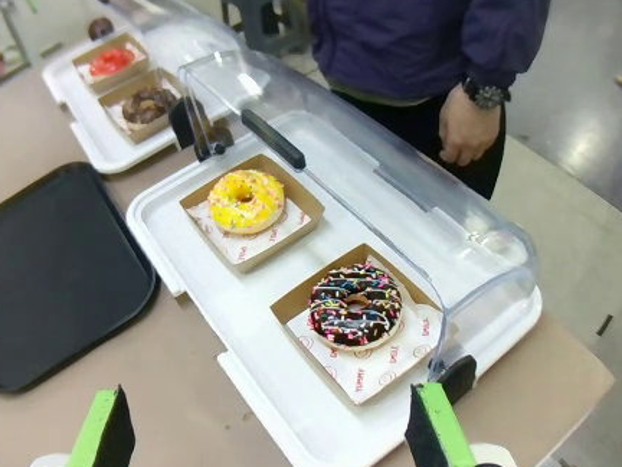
Keeping the black tray at (53, 271) where it is, which way must the yellow donut be moved to reach it, right or left?
Left
In terms of width, is the yellow donut larger than 4 centimeters? Return a boolean.
True
Ignoring left and right, is the black tray at (53, 271) up or down from the yellow donut in the picture?
Down
